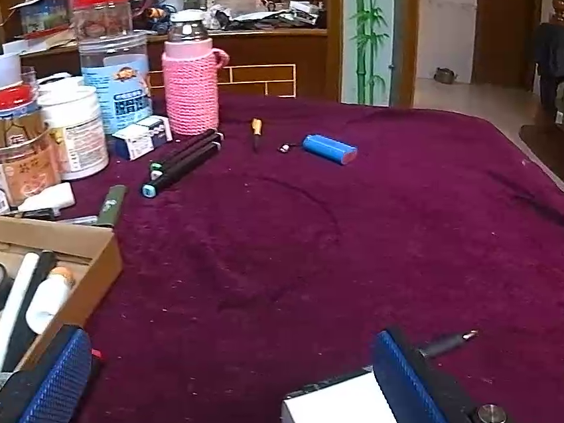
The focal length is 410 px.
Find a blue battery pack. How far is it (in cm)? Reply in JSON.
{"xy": [316, 144], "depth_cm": 52.2}
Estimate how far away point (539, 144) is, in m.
2.391
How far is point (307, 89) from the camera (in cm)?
125.3
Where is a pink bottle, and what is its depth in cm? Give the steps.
Pixel: (190, 60)
Edges: (162, 72), (216, 72)
Apparent size = 216 - 162 = 54 px
Real size ~ 7.7 cm
Distance from the camera = focal length * real size / apparent size = 410 * 7.7 / 54 = 58.5 cm
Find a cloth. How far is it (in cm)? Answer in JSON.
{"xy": [552, 48], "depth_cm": 205.5}
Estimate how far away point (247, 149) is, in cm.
55.3
